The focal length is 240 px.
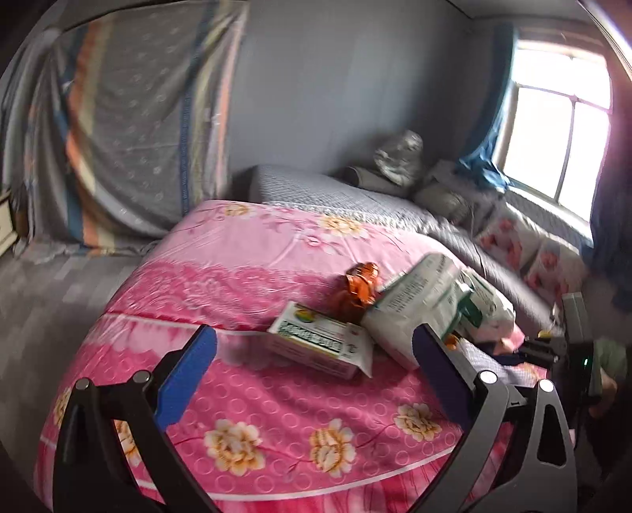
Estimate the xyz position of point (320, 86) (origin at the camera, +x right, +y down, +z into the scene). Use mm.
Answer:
(39, -1354, 1596)

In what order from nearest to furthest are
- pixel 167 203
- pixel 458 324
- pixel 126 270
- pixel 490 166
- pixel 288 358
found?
pixel 288 358 → pixel 458 324 → pixel 126 270 → pixel 167 203 → pixel 490 166

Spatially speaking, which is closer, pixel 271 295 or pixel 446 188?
pixel 271 295

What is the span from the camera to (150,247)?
49.29 inches

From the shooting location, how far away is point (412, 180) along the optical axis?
1.981 meters

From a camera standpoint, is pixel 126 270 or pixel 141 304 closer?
pixel 141 304

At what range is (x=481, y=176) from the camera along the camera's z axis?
153.4 centimetres

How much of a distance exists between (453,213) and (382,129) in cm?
98.8

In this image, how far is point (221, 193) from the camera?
4.570 ft

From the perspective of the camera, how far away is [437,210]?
1685mm

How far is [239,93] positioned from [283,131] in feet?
1.554

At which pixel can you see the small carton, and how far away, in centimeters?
(320, 343), 23.1 centimeters

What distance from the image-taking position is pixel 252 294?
1.023 ft

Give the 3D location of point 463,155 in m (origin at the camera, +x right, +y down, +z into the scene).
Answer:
(1.252, -0.853, 1.656)

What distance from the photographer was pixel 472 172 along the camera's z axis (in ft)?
5.218

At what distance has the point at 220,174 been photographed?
1.333 m

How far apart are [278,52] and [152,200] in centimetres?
141.3

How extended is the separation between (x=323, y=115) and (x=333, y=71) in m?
0.407
